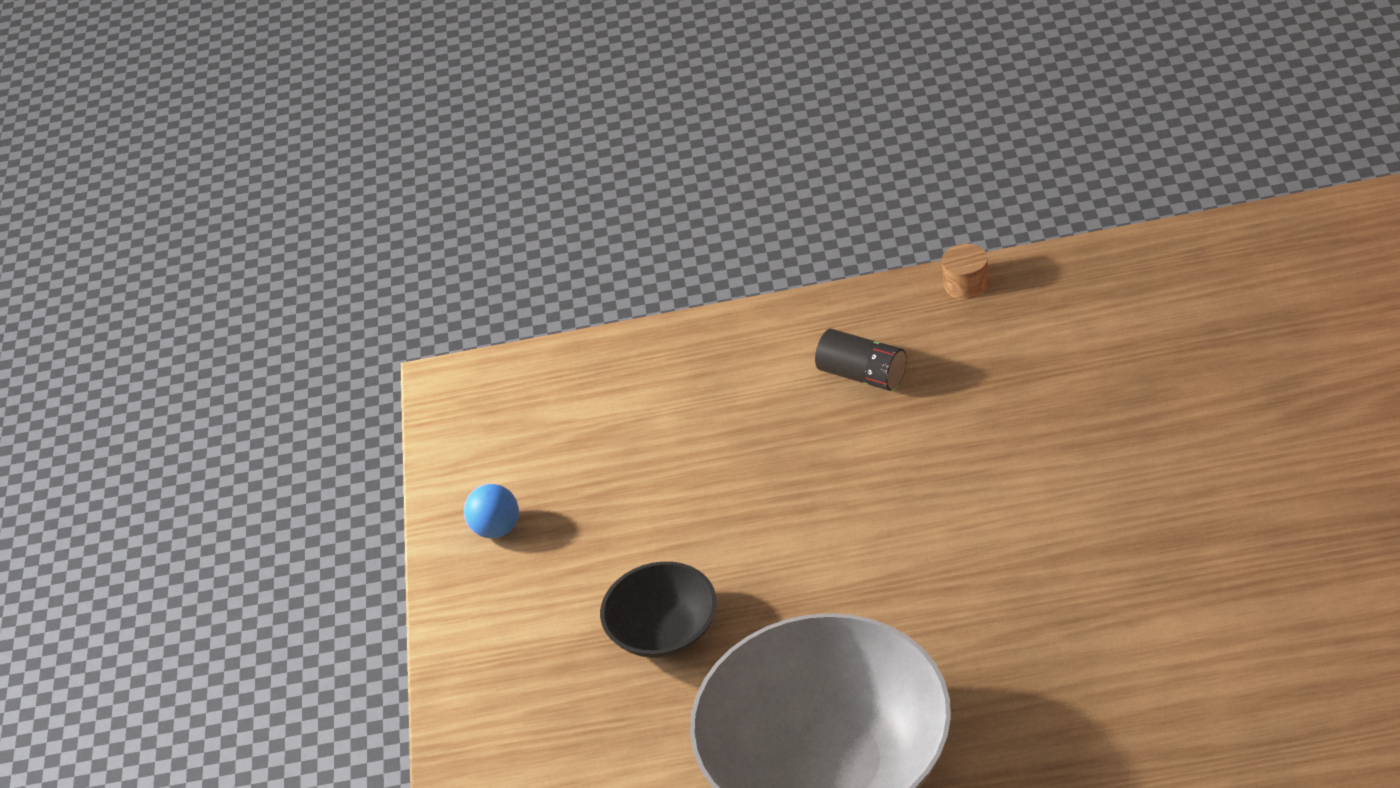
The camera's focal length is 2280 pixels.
Relative to the camera, is the bowl near [658, 609] farther off than pixel [61, 175]? Return a boolean.
false
distance camera the battery near [860, 359]
1.70 metres
Pixel [473, 502] and pixel [809, 278]: how much farther off is the second one?
1.41 metres
